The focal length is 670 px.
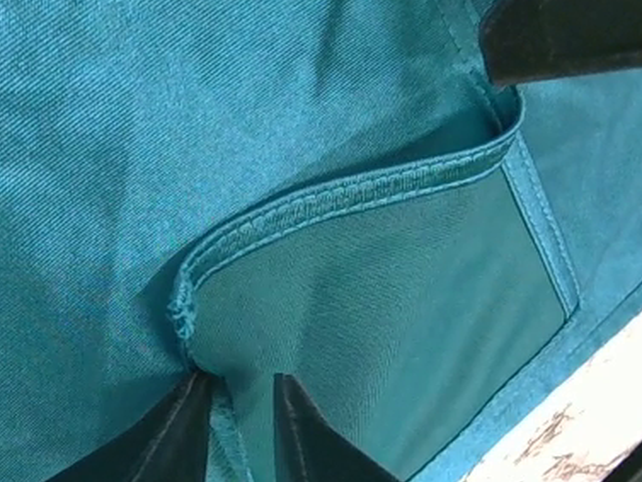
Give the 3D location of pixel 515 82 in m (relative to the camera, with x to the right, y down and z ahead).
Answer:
(0.036, -0.029, 0.132)

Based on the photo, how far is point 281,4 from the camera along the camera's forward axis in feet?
0.429

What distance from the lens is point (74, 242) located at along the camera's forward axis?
122 mm

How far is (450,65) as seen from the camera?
0.521 feet

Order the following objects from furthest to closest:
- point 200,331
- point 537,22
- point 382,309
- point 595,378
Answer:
point 595,378
point 382,309
point 200,331
point 537,22

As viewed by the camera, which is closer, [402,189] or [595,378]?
[402,189]

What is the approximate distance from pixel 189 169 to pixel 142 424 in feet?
0.166

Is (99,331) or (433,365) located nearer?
(99,331)

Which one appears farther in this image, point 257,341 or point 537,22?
point 257,341

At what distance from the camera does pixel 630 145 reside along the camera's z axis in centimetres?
20.6

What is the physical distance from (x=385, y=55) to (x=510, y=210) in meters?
0.062

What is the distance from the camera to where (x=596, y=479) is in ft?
0.936

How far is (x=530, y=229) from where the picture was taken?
19.4 centimetres

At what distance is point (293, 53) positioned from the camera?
135mm

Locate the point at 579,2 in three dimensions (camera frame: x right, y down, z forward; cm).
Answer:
(4.2, -3.9, 11.8)

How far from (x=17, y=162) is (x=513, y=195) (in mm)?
127

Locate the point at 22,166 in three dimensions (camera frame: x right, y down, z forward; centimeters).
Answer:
(-5.2, -1.3, 11.3)

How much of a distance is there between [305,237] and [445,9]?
0.189 ft

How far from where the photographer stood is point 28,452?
0.130m

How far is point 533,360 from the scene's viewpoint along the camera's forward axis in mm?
217

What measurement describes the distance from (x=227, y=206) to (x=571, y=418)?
0.176m

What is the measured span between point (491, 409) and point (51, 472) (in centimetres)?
16.1

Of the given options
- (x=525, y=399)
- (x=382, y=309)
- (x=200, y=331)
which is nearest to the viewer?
(x=200, y=331)
